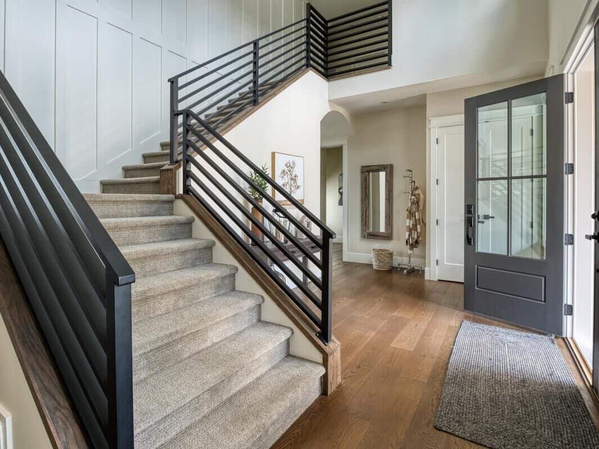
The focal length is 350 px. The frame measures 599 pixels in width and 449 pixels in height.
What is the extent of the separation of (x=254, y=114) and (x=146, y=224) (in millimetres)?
1913

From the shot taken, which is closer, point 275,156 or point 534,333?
point 534,333

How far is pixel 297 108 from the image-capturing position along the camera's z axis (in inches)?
173

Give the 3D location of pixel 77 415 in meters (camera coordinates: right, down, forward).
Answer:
(-0.74, 0.63, 1.15)

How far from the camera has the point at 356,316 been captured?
3.42 meters

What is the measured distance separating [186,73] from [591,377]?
3.70m

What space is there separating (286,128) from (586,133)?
2.86 m

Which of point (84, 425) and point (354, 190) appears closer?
point (84, 425)

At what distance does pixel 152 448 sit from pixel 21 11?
3434 mm

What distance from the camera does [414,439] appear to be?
1663mm

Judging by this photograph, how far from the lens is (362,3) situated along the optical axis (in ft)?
19.1

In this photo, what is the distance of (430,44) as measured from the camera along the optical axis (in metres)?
4.23

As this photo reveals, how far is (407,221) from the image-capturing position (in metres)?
5.41

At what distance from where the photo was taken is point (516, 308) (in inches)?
124

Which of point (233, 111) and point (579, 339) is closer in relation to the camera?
point (579, 339)

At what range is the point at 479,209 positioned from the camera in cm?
340

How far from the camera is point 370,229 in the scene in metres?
6.16

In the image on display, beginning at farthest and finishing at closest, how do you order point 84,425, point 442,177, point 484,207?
point 442,177 → point 484,207 → point 84,425

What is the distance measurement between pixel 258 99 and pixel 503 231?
9.23 feet

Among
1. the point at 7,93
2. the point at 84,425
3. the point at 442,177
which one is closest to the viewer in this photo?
the point at 84,425

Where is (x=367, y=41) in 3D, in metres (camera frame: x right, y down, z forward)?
(1.06, -2.87, 5.40)

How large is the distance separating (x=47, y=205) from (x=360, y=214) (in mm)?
5423

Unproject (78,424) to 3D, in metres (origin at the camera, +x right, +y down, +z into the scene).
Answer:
(-0.72, 0.65, 1.13)
